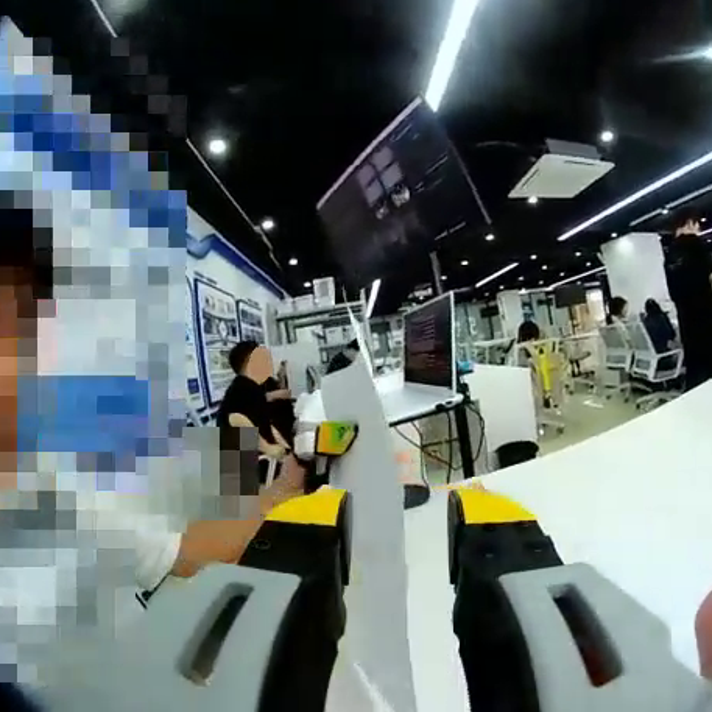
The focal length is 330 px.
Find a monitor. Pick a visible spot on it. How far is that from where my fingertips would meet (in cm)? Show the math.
Where the fingertips would meet: pixel (425, 478), depth: about 12.8 cm
Monitor: pixel (430, 359), depth: about 85.0 cm
Forward = object depth - fingertip depth = 85.0 - 12.8 = 72.2 cm
Right of the fingertips: about 7.3 cm
Down from the fingertips: about -1.6 cm
Total distance = sqrt(forward^2 + right^2 + down^2) = sqrt(72.2^2 + 7.3^2 + (-1.6)^2) = 72.6 cm
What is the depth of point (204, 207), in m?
2.594
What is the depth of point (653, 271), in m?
4.543
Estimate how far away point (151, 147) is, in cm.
167.1
